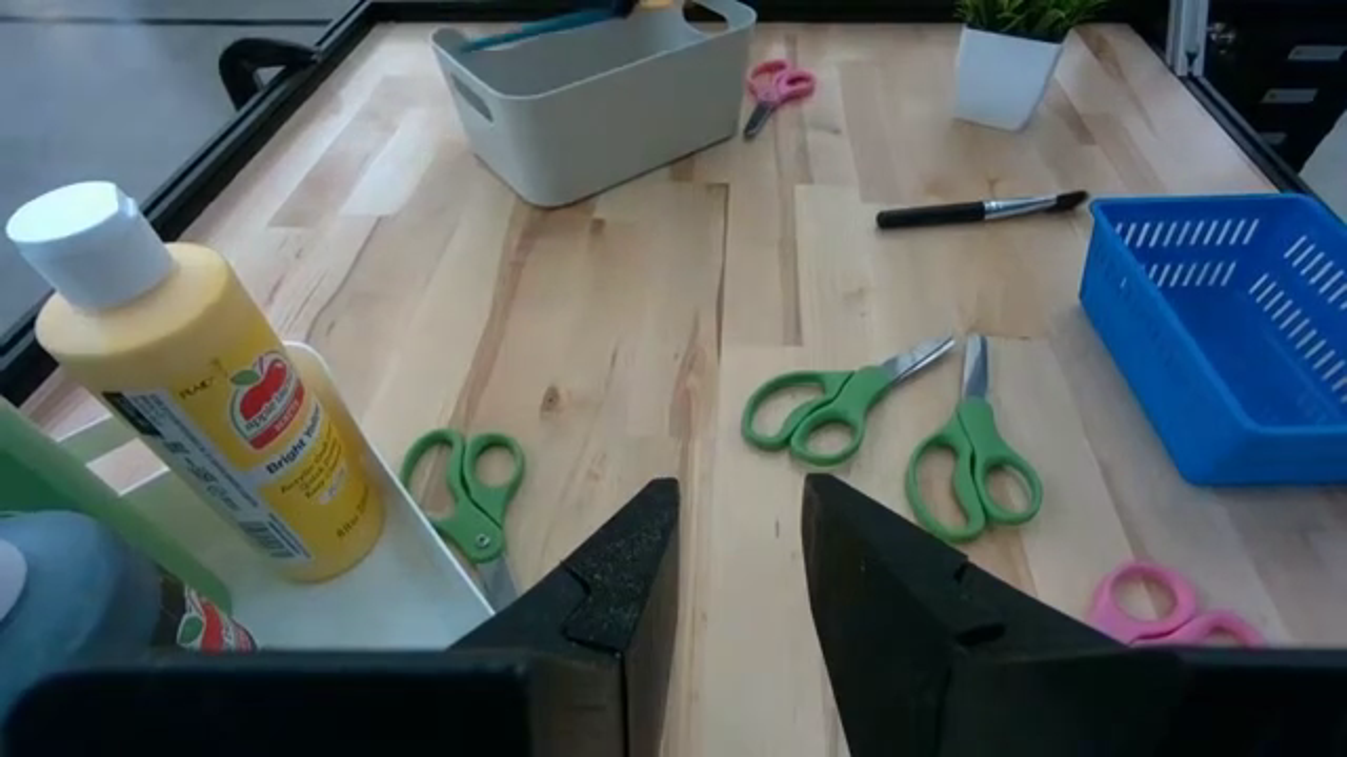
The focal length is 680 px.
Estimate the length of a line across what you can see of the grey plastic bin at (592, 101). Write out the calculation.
True span ≈ 19.4 cm
Opposite edges: (462, 121), (744, 90)
Span in pixels = √((744 − 462)² + (121 − 90)²) = 284 px
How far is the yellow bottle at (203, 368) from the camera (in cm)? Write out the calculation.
True span ≈ 4.8 cm
Opposite edges: (141, 435), (259, 309)
Span in pixels = √((259 − 141)² + (435 − 309)²) = 173 px
Distance from the camera = focal length × true span ÷ span in pixels = 680 × 4.8 ÷ 173 = 18.9 cm
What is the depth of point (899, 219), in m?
0.426
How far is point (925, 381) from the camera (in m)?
0.345
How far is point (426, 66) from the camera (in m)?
0.607
